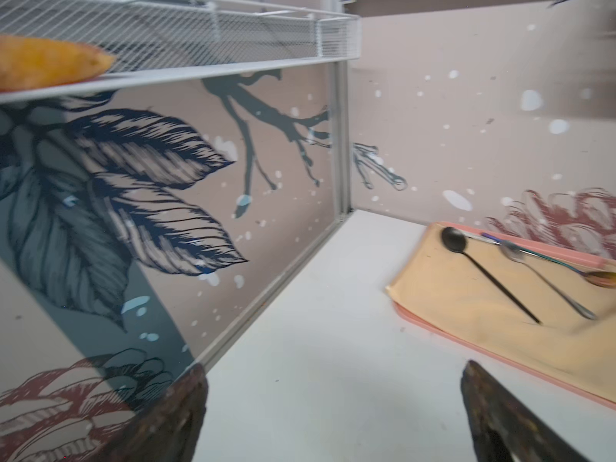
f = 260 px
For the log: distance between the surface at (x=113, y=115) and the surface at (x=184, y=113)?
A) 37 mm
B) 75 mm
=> B
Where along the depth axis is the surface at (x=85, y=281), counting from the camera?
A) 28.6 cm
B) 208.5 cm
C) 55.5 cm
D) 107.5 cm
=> A
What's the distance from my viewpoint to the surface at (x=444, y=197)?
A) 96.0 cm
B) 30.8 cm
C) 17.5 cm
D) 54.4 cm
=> D
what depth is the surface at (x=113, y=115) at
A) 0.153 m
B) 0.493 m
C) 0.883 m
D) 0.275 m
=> D
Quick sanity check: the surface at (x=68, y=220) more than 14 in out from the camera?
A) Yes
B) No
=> B
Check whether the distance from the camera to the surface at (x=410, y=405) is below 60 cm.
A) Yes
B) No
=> A
